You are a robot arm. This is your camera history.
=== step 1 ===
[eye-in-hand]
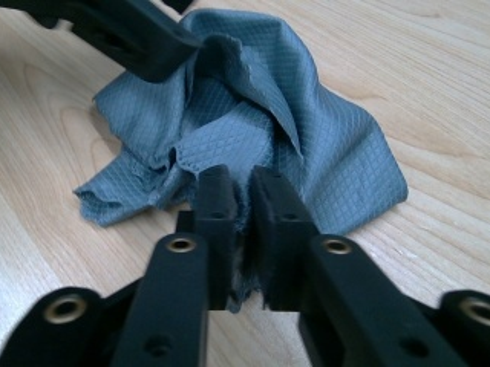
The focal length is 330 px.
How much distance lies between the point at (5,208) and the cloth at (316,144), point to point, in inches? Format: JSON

{"estimate_in": 5.1}

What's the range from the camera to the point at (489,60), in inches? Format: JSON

{"estimate_in": 8.3}

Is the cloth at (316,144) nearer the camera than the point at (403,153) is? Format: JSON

{"estimate": true}

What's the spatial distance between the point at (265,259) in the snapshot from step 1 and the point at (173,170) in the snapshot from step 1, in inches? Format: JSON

{"estimate_in": 1.9}

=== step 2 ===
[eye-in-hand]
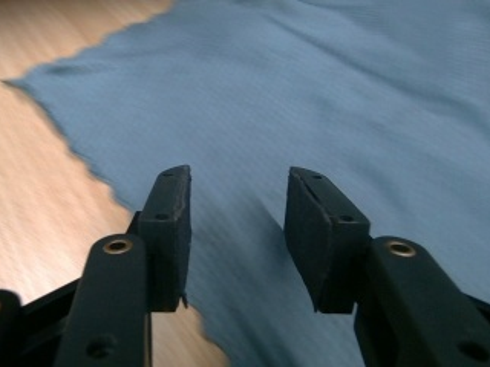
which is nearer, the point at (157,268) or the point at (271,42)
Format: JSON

{"estimate": "point at (157,268)"}

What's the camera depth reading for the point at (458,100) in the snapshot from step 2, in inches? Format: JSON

{"estimate_in": 6.1}

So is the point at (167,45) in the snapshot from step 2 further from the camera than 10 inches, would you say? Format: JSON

{"estimate": false}

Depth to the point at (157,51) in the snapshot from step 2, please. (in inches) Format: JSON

{"estimate_in": 6.2}

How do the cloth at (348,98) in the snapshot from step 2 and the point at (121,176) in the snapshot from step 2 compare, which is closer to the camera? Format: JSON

{"estimate": "point at (121,176) in the snapshot from step 2"}

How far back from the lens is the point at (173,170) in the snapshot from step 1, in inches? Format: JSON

{"estimate_in": 4.4}

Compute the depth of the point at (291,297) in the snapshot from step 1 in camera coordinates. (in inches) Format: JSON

{"estimate_in": 3.0}

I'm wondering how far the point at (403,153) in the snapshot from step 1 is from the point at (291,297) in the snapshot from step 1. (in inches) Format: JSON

{"estimate_in": 4.6}

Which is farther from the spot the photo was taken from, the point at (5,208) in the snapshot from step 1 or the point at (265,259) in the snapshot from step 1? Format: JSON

{"estimate": "point at (5,208) in the snapshot from step 1"}

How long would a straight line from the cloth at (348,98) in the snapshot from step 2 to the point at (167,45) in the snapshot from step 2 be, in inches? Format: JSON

{"estimate_in": 3.5}

